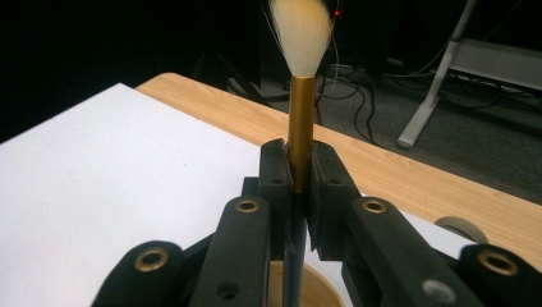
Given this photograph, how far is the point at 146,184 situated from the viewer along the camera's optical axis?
320 millimetres

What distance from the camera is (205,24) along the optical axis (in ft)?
4.29

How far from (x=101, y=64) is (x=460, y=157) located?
4.988 feet

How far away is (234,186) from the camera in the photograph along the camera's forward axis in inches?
12.24

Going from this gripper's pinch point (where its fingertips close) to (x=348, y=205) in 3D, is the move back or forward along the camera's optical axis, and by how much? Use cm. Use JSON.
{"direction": "back", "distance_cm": 3.7}

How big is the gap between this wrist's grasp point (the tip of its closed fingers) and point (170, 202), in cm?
22.5

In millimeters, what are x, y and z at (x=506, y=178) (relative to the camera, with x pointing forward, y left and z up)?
(1165, -999, -107)

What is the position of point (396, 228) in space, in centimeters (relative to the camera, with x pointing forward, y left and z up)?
(6.3, -2.9, -1.7)

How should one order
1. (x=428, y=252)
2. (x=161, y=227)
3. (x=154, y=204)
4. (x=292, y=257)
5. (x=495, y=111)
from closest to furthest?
1. (x=428, y=252)
2. (x=292, y=257)
3. (x=161, y=227)
4. (x=154, y=204)
5. (x=495, y=111)

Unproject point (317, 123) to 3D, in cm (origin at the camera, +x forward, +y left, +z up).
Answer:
(148.8, -25.2, 15.9)

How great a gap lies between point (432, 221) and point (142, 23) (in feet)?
3.85

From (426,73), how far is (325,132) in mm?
1587

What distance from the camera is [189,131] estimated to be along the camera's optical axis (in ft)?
1.26

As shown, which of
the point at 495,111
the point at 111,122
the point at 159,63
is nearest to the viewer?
the point at 111,122

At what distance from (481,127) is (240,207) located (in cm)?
171.5

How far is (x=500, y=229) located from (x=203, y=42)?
137.7 cm

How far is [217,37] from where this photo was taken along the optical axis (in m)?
1.37

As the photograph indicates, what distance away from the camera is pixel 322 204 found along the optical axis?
7.9 cm

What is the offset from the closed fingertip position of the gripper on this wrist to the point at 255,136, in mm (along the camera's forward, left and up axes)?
(287, 31, 31)

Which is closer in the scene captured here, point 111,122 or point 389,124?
point 111,122

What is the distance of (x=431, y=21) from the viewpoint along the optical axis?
1.52 metres

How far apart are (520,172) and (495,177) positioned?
0.400 feet

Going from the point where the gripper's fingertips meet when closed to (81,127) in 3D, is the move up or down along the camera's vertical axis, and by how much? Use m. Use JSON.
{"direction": "up", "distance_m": 0.045}

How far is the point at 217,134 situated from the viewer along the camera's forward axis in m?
0.38

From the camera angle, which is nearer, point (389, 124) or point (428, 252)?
point (428, 252)

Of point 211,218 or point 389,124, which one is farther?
point 389,124

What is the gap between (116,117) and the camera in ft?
1.38
